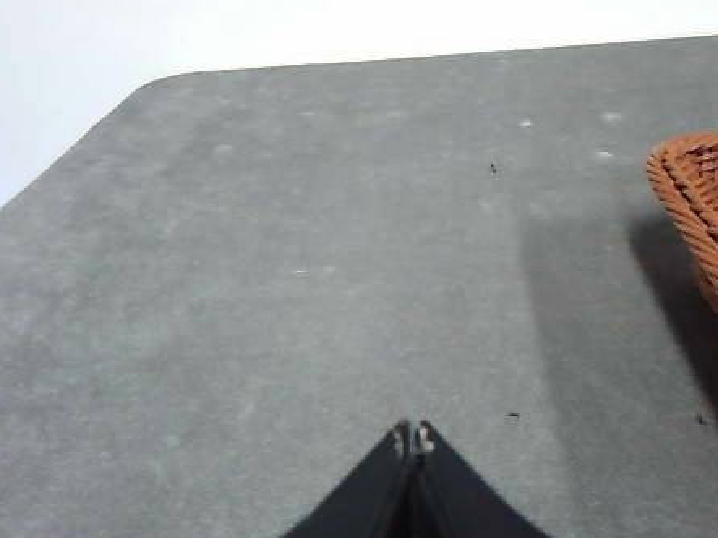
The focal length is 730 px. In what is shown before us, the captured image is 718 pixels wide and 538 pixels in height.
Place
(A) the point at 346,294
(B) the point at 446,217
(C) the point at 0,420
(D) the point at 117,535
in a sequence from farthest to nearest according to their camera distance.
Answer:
1. (B) the point at 446,217
2. (A) the point at 346,294
3. (C) the point at 0,420
4. (D) the point at 117,535

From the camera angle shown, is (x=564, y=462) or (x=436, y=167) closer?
(x=564, y=462)

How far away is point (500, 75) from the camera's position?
0.669 metres

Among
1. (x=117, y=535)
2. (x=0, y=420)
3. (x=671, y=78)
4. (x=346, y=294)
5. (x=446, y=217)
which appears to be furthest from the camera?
(x=671, y=78)

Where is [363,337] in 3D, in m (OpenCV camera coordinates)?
(0.002, 0.033, 0.354)

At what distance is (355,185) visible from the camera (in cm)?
50.2

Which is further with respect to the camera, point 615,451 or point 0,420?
point 0,420

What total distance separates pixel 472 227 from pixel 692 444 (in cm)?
19.7

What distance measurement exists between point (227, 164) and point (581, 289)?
297 mm

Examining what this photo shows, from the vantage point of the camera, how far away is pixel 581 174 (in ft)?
1.569

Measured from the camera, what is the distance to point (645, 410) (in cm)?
28.9

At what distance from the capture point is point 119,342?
0.375 metres

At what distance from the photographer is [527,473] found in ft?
0.884

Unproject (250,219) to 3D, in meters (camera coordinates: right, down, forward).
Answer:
(-0.069, -0.031, 0.476)

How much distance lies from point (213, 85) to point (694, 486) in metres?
0.611

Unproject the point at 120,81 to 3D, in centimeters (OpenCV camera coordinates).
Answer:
(-24.2, -19.1, 78.3)

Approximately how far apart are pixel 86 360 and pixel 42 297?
0.256 feet

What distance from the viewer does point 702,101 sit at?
1.836 ft

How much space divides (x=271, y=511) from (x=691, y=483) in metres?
0.153

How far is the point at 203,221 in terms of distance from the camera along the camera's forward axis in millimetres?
481

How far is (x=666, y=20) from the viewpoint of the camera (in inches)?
27.42

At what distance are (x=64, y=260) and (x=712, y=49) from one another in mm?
571

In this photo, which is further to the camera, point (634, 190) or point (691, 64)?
point (691, 64)
